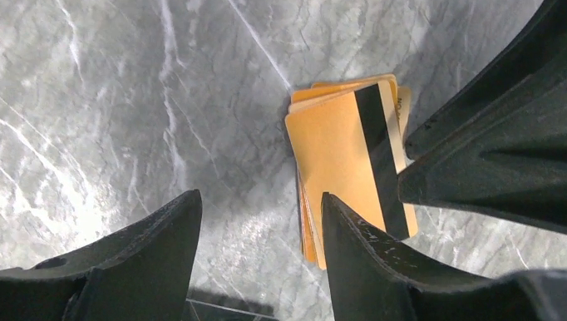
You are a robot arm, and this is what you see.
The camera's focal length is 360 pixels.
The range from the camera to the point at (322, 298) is 19 centimeters.
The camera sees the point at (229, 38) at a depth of 15 centimeters.
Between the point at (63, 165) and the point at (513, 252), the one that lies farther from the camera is the point at (513, 252).
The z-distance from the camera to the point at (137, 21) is 14 centimeters.
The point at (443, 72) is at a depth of 18 centimeters.
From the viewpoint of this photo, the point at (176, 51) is 14 centimeters away.
